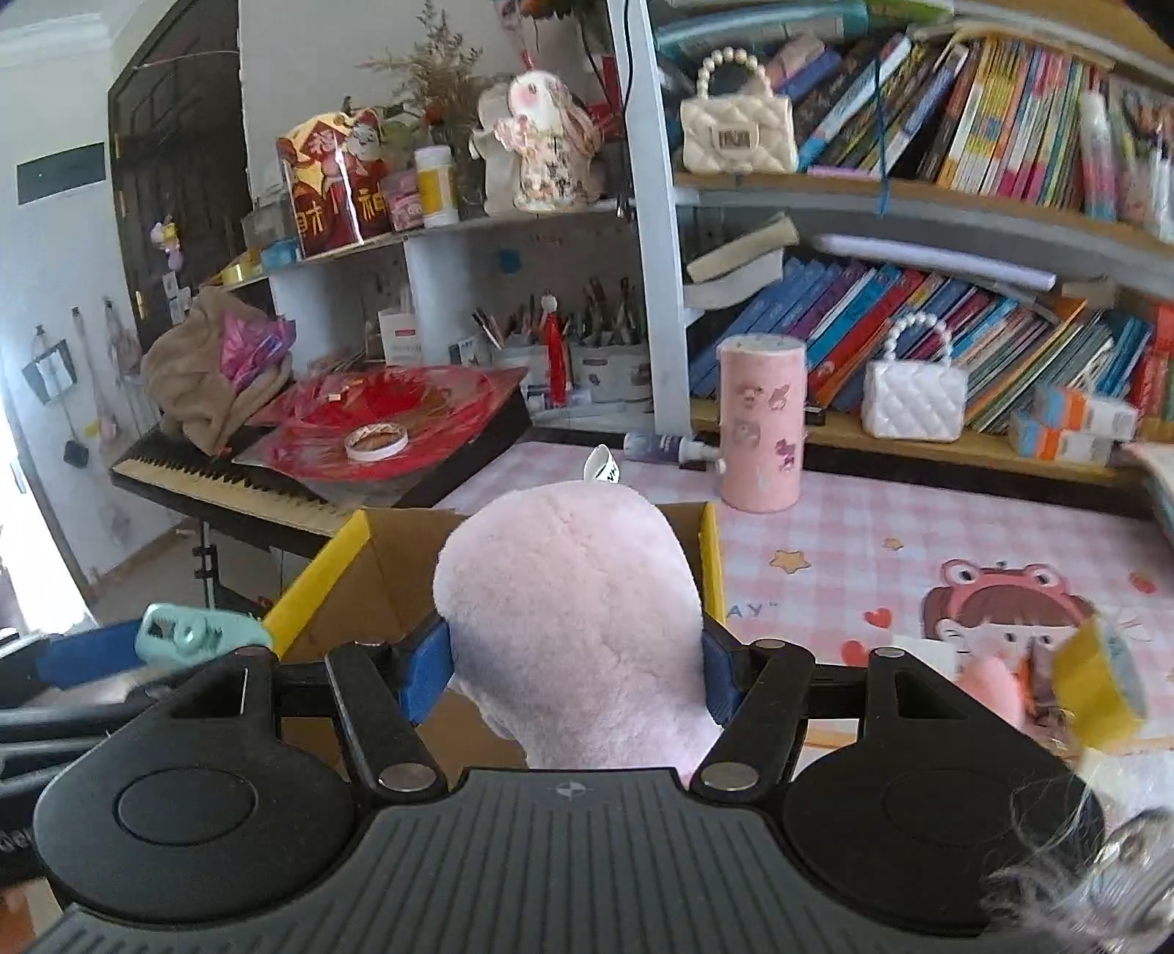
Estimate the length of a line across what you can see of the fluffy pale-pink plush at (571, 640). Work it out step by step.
True size ~ 5.8 cm
Edges: (454, 663), (702, 616)
Size in pixels = sqrt((702 - 454)**2 + (663 - 616)**2) = 252 px
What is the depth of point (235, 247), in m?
1.28
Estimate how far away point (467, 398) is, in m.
0.71
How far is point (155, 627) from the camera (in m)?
0.15
